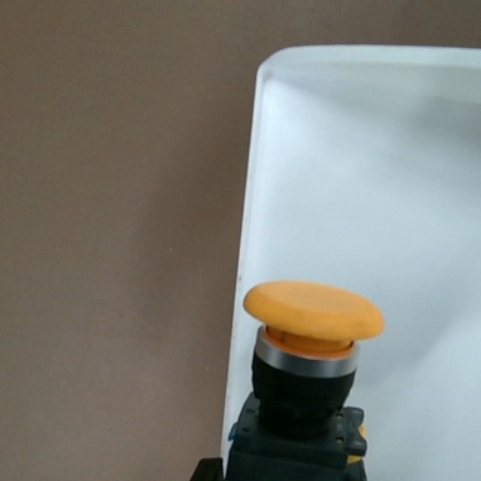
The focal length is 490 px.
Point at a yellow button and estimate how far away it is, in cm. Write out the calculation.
Pixel: (311, 316)
Edges: (245, 307), (383, 326)
Size in the image = sqrt((383 - 245)**2 + (326 - 307)**2) = 139 px
True size ~ 3.9 cm
Depth = focal length * true size / size in the image = 490 * 3.9 / 139 = 13.7 cm
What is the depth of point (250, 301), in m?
0.13
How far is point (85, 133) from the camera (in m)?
0.39
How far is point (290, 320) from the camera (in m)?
0.13
